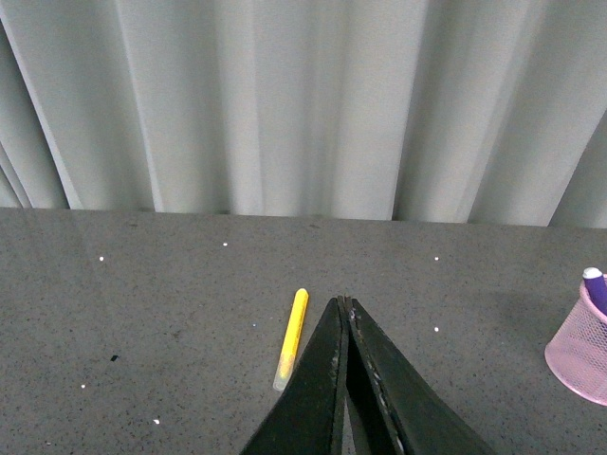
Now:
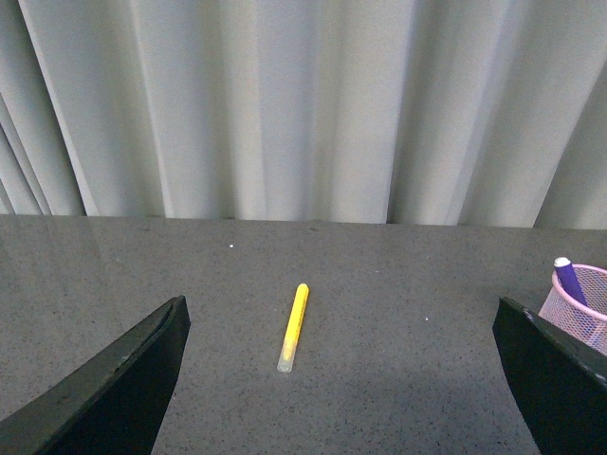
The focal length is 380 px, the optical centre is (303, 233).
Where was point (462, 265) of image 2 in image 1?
[473, 268]
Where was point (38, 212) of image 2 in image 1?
[17, 205]
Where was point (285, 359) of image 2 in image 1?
[282, 376]
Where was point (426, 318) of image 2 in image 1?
[436, 329]
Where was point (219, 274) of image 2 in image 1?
[211, 276]
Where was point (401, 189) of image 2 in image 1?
[408, 183]
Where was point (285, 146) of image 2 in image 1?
[284, 136]
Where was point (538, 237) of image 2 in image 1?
[554, 237]
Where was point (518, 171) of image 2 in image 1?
[535, 166]
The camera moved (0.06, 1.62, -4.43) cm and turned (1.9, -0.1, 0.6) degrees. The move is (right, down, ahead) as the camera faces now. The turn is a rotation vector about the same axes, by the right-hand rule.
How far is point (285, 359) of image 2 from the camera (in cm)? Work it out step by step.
Same point in image 1: (282, 376)
Lens distortion: small
With the camera's turn undone = (282, 376) rotated by (-1.9, 0.1, -0.6) degrees = (284, 391)
Disparity in y = 391 - 359 = 32 px
Pixels from centre = 391 - 233 = 158 px
Depth = (focal length × move down - pixels from centre × move ahead) / disparity = (380 × 1.62 - 158 × (-4.43)) / 32 = (615.6 - (-699.94)) / 32 = 1315.54 / 32 = 41.1 cm
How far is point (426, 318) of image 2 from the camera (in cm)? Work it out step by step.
Same point in image 1: (436, 329)
Lens distortion: small
With the camera's turn undone = (436, 329) rotated by (-1.9, 0.1, -0.6) degrees = (439, 341)
Disparity in y = 341 - 318 = 23 px
Pixels from centre = 341 - 233 = 108 px
Depth = (focal length × move down - pixels from centre × move ahead) / disparity = (380 × 1.62 - 108 × (-4.43)) / 23 = (615.6 - (-478.44)) / 23 = 1094.04 / 23 = 47.6 cm
